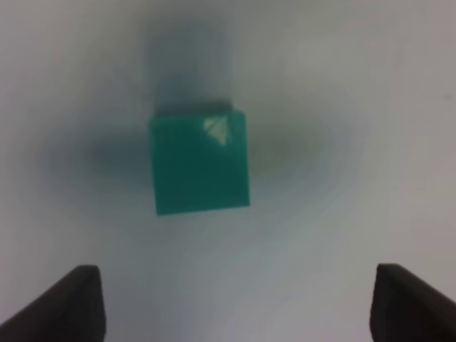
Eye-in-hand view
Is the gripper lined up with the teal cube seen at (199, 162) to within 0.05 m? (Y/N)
Y
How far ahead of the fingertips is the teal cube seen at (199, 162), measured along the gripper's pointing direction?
0.058 m
